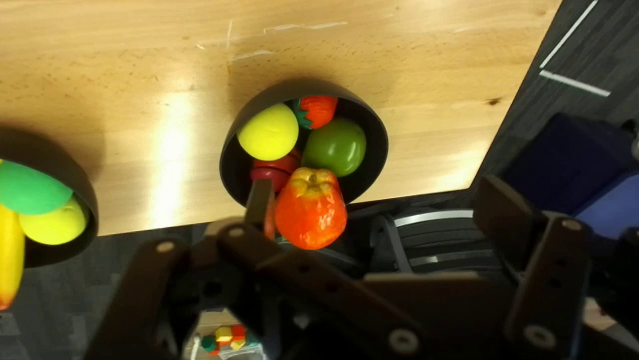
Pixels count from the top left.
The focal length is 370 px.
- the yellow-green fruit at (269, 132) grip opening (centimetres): 5.7
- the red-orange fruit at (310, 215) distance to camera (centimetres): 35.1
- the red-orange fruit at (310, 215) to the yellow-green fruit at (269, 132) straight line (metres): 0.088
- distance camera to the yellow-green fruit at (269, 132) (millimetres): 340
